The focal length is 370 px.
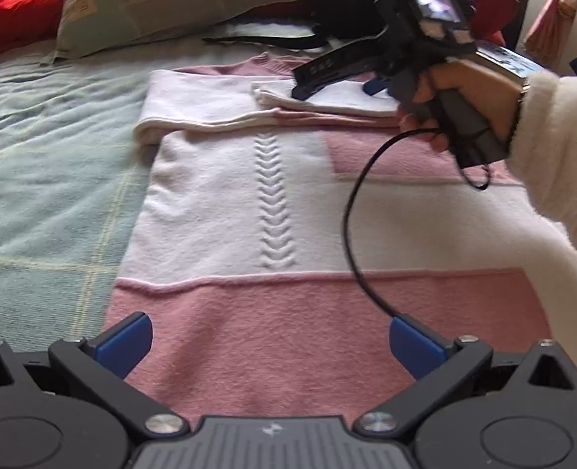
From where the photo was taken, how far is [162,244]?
0.749ft

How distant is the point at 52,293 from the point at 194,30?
0.543 m

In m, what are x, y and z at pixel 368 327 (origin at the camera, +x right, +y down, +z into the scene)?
(0.046, 0.053, 0.201)

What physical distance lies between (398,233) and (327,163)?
9.0cm

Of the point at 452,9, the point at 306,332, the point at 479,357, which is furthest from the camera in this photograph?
the point at 452,9

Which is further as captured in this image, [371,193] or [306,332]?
[371,193]

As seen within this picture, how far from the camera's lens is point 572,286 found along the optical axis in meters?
0.240

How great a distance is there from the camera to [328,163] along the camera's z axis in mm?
305

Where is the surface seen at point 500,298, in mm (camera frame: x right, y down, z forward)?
(150, 46, 224)

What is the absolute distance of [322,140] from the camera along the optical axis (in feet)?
1.075

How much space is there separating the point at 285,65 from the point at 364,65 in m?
0.193

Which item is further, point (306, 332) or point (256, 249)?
point (256, 249)

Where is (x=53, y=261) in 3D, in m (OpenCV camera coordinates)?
(-0.160, 0.019, 0.211)

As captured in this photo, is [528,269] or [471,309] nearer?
[471,309]

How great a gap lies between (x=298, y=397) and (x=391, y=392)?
0.051 m

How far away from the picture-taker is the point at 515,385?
6.6 centimetres

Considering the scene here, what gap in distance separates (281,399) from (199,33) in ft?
2.027

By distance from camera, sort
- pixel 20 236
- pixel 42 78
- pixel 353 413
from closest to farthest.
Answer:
pixel 353 413 → pixel 20 236 → pixel 42 78

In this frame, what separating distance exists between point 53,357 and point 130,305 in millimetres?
120

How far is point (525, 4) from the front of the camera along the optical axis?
4.662 ft

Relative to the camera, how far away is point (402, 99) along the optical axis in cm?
30.8

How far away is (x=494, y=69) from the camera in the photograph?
249 mm

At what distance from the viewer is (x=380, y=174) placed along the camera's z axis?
0.303 meters
